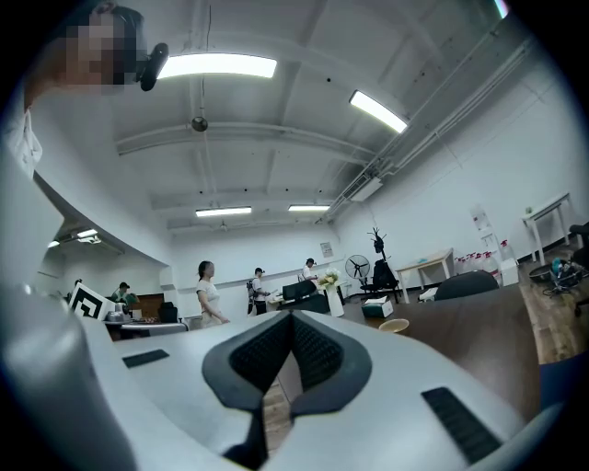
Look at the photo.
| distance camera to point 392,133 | 2.2 metres |
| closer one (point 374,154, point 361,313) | Point 361,313 |
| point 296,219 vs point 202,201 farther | Point 296,219 |
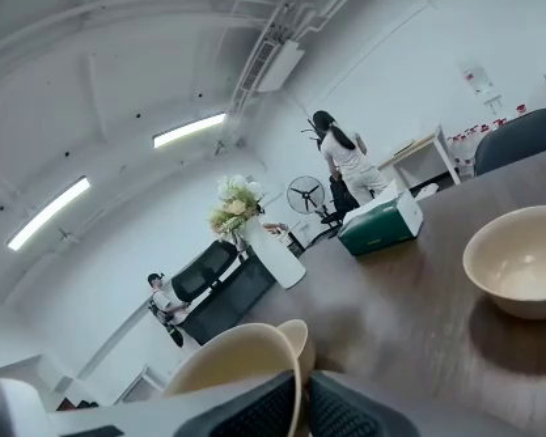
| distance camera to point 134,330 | 2.5 metres |
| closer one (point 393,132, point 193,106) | Point 393,132 |
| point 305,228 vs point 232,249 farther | Point 305,228 |
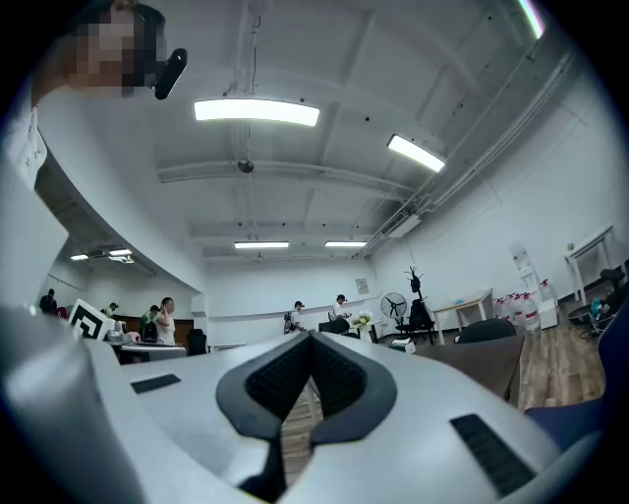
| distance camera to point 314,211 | 3.2 metres |
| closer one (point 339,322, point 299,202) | Point 339,322 |
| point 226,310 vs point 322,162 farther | Point 226,310 |
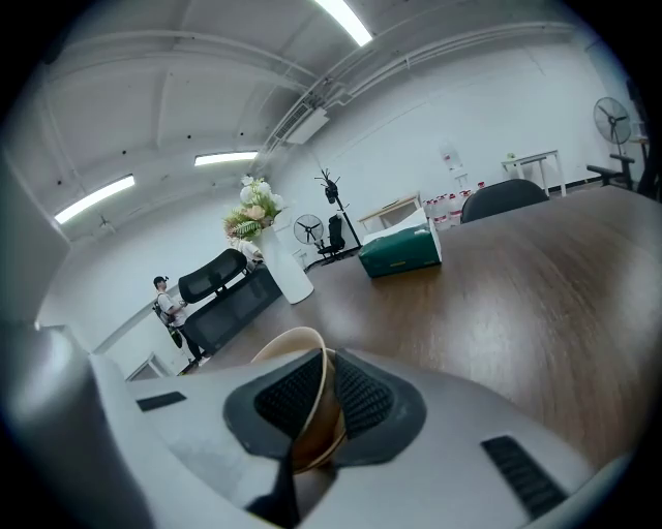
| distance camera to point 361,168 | 2.6 metres |
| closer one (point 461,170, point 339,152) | Point 461,170 |
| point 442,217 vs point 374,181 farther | Point 374,181 |
